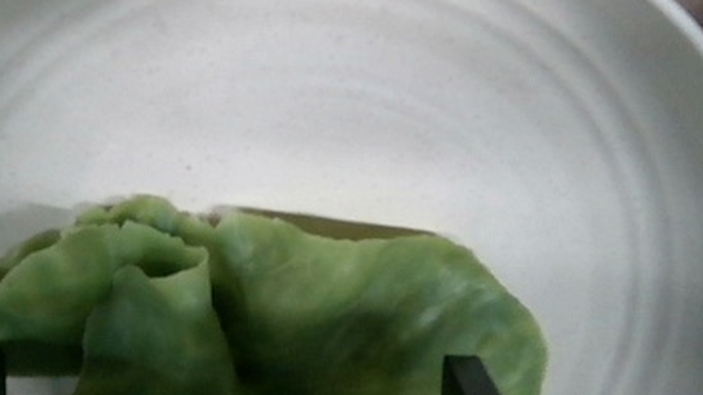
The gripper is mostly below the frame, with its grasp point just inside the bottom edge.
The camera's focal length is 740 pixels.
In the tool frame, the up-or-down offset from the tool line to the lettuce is 1.4 centimetres up.
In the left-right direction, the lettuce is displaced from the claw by 0.7 centimetres to the right.
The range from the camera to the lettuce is 14.9 centimetres.
